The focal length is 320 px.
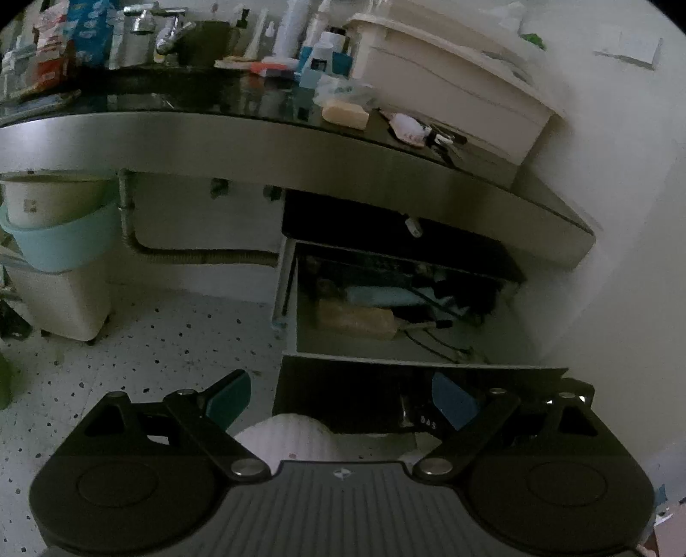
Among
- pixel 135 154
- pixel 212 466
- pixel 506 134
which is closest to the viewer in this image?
pixel 212 466

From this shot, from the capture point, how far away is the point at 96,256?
56.3 centimetres

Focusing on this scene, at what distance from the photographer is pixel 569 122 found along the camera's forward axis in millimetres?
433

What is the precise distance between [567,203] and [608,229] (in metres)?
0.11

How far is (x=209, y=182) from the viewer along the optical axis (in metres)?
0.76

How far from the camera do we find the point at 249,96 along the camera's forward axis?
1.078 ft

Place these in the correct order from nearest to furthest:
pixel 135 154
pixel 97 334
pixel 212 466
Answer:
1. pixel 212 466
2. pixel 135 154
3. pixel 97 334

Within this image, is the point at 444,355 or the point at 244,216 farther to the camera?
the point at 244,216

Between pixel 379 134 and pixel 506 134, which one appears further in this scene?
pixel 506 134

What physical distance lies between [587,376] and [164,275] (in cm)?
120.9

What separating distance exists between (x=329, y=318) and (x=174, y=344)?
64.5cm

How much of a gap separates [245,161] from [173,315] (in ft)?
2.78

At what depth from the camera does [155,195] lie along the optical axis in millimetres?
746

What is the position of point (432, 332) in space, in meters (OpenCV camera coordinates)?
(0.166, 0.062, 0.569)

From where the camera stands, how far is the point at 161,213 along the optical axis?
788 millimetres

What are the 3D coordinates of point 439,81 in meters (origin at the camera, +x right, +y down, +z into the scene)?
(0.158, -0.352, 0.411)

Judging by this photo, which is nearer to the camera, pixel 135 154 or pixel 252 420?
pixel 135 154

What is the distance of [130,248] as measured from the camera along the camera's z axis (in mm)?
598

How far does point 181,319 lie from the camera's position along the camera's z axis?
0.97m

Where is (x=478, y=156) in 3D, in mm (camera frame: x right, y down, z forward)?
(209, -219, 423)

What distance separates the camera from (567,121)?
0.44 metres

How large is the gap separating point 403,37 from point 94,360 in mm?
1094

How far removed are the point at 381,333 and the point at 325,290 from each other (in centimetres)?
11.6
